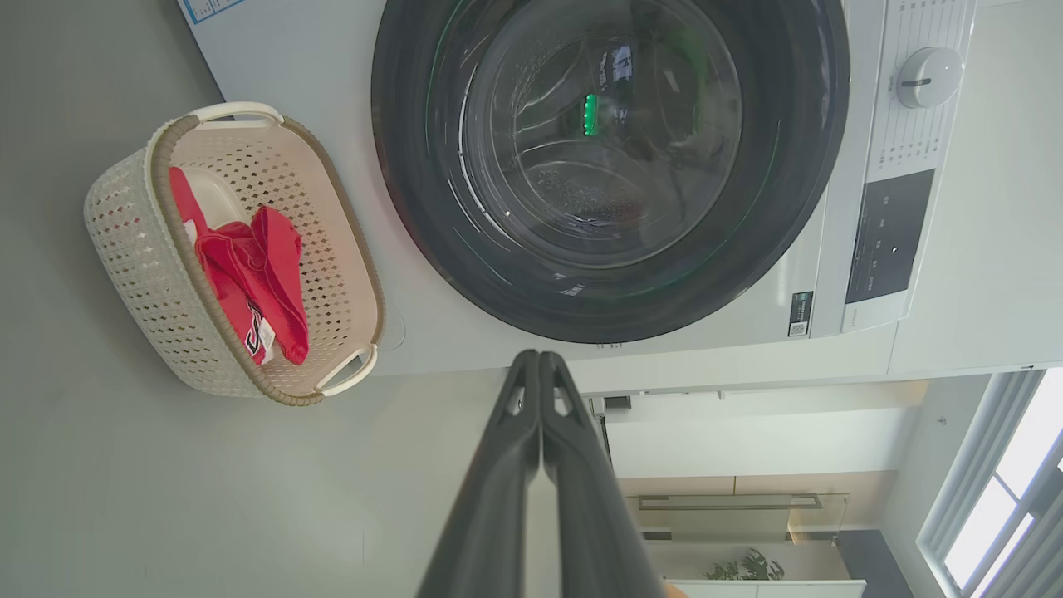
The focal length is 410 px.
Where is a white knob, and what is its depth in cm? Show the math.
Location: (929, 76)
Endpoints: (928, 107), (930, 46)
Size in pixels = √((930 − 928)² + (107 − 46)²) = 61 px
True size ≈ 5.9 cm
Depth = focal length × true size ÷ size in pixels = 410 × 5.9 ÷ 61 = 39.7 cm
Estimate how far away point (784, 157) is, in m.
0.414
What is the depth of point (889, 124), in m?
0.428
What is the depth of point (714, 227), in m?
0.466
